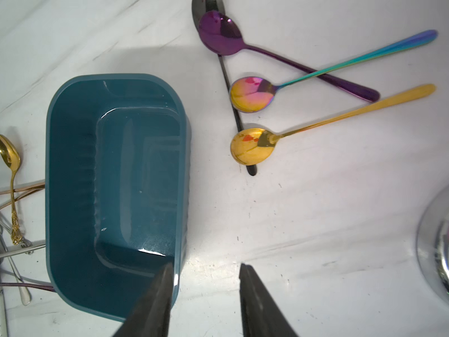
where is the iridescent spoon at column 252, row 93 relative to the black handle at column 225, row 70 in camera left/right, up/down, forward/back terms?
Right by 2.8 cm; down by 3.5 cm; back by 2.2 cm
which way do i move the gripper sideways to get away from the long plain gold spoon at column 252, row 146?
Left
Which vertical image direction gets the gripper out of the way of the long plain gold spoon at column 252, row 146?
Down
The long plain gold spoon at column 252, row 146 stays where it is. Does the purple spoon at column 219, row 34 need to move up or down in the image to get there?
Down
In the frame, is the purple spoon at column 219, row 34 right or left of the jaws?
Right
